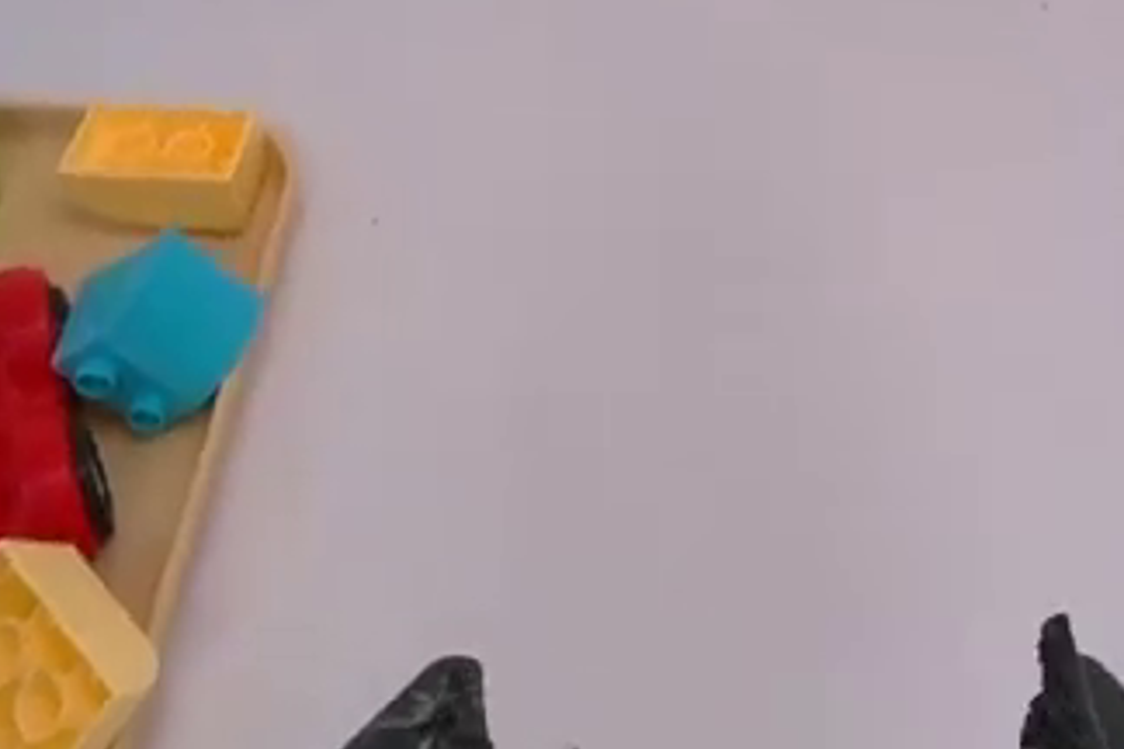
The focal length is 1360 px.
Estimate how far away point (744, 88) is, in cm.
46.3
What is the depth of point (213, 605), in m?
0.31
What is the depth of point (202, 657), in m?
0.30
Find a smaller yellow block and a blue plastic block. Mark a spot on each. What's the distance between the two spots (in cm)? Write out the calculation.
Smaller yellow block: at (32, 664), depth ~ 26.6 cm
Blue plastic block: at (164, 317), depth ~ 32.7 cm
Difference across the image ~ 6.5 cm
Depth difference = 32.7 - 26.6 = 6.1 cm
Straight-line distance = sqrt(difference across the image**2 + depth difference**2) = sqrt(6.5**2 + 6.1**2) = 8.9 cm
